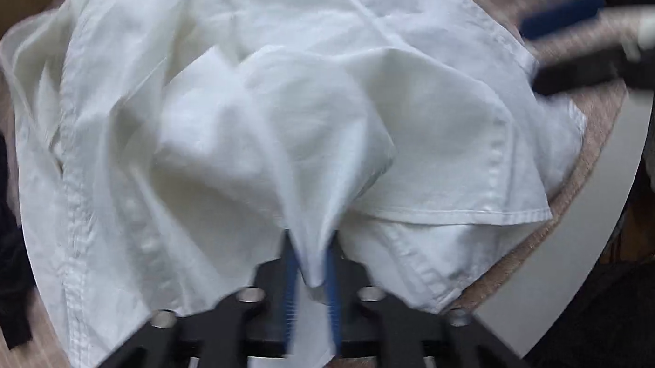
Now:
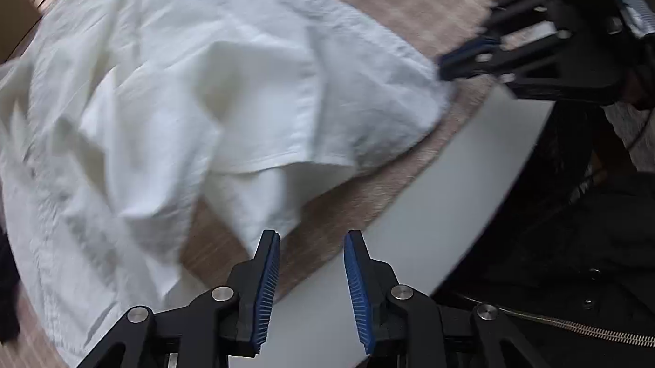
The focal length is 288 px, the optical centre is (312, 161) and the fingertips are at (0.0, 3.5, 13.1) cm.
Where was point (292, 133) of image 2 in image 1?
[483, 191]
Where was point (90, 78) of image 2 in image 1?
[170, 52]
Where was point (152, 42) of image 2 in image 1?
[257, 20]
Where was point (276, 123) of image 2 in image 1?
[459, 172]
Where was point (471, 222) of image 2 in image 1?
[568, 291]
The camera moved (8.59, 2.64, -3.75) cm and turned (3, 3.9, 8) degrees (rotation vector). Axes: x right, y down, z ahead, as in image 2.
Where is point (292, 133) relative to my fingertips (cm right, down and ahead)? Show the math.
In image 1: (483, 191)
Lens distortion: too large to triangulate
Depth by eye ≈ 16.5 cm
Right of the camera = (x - centre x) · depth / focal length = (292 - 312) · 16.5 / 288 = -1.1 cm
Down from the camera = (y - centre y) · depth / focal length = (133 - 161) · 16.5 / 288 = -1.6 cm
From the fingertips = (right, down, depth) - fingertips = (-1.1, -1.6, 16.5) - (0.0, 3.5, 13.1) = (-1.1, -5.1, 3.4) cm
Would closing now pinch that exact spot? no
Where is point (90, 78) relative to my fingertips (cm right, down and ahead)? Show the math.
In image 1: (170, 52)
Lens distortion: too large to triangulate
Depth by eye ≈ 19.8 cm
Right of the camera ≈ -20.5 cm
Down from the camera ≈ -7.7 cm
From the fingertips = (right, down, depth) - fingertips = (-20.5, -7.7, 19.8) - (0.0, 3.5, 13.1) = (-20.5, -11.2, 6.7) cm
Would closing now pinch that exact spot? no
